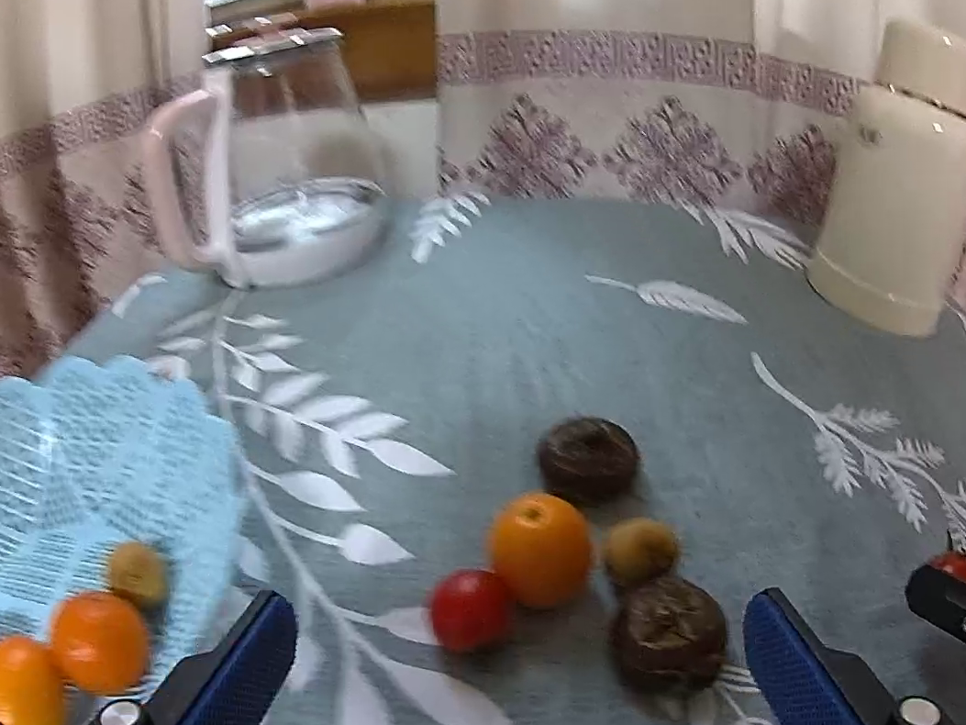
the small red tomato @ [469, 609] width across: 28 millimetres
greater camera distance (the cream thermos @ [902, 178], the small brown fruit @ [137, 573]): The cream thermos
distance camera to the small red tomato @ [469, 609]: 171 millimetres
